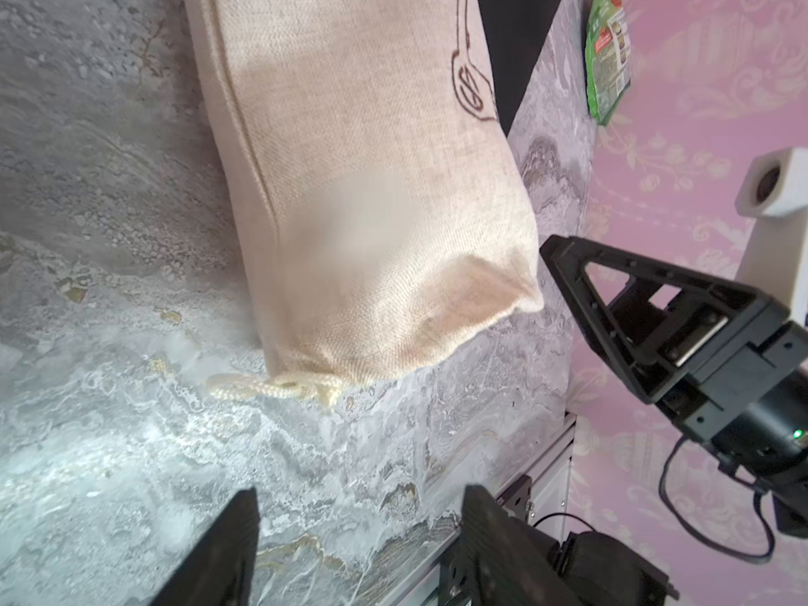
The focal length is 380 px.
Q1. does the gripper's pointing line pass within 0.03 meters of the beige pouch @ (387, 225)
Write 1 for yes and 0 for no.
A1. 0

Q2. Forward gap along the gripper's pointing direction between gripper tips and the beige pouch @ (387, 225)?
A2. Something like 6 centimeters.

